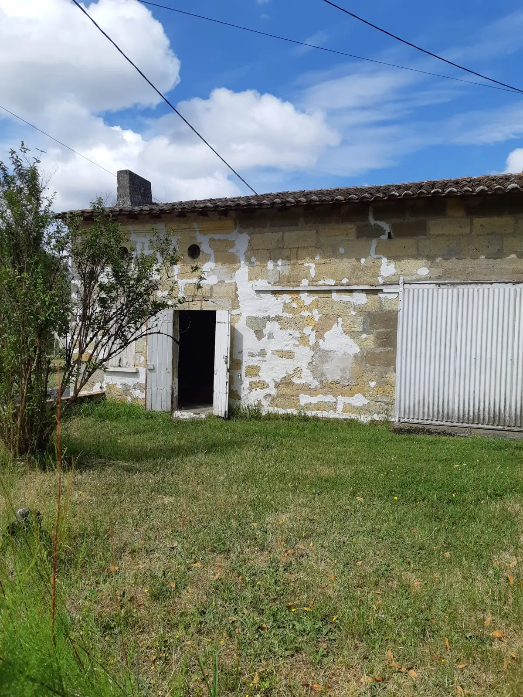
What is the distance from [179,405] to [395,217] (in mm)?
5565

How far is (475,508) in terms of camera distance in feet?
13.9

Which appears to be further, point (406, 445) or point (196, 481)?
point (406, 445)

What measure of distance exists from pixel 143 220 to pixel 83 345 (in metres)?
4.42

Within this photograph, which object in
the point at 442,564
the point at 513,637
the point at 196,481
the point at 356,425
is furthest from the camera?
the point at 356,425

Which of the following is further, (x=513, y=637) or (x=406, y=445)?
(x=406, y=445)

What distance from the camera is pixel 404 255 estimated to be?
7812mm

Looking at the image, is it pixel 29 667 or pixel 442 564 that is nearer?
pixel 29 667

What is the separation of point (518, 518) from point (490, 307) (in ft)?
13.1

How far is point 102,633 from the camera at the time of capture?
258 cm

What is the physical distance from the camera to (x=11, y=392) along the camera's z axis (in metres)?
5.07

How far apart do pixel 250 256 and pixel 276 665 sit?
717cm

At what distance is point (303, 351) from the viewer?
8.40 metres

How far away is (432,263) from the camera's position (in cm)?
765

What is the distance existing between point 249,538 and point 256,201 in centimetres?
614

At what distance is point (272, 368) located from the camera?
8.62m

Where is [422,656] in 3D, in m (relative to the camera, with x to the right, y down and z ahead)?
(0.81, 1.54, 2.43)

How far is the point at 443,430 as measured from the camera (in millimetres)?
7438

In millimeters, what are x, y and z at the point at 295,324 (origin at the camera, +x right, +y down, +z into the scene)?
(598, -419, 8453)

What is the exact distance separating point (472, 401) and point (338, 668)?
5.77m

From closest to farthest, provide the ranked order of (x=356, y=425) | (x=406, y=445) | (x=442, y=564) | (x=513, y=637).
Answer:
(x=513, y=637), (x=442, y=564), (x=406, y=445), (x=356, y=425)

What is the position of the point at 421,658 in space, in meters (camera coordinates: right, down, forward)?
(0.80, 1.55, 2.42)

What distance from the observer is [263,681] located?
2.27 meters
